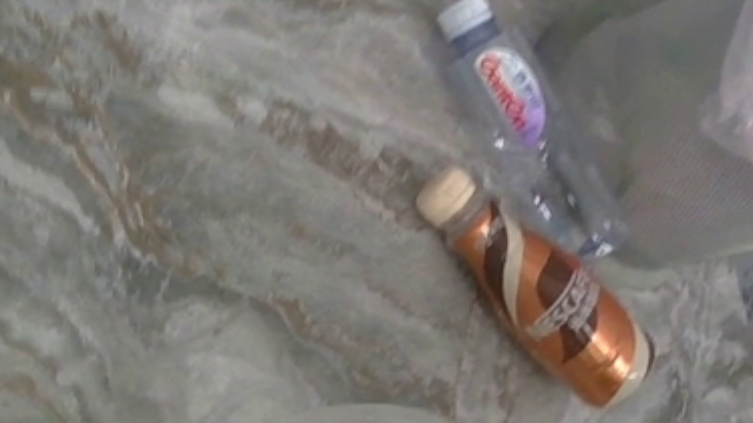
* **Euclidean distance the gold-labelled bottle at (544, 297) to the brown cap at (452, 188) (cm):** 8
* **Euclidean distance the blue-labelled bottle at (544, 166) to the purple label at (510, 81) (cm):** 6
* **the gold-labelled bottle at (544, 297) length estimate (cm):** 17
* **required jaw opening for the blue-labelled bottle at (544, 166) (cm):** 5
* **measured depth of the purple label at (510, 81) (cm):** 47
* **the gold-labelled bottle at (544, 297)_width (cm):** 5
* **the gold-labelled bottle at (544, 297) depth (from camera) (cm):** 44
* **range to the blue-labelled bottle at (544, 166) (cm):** 49
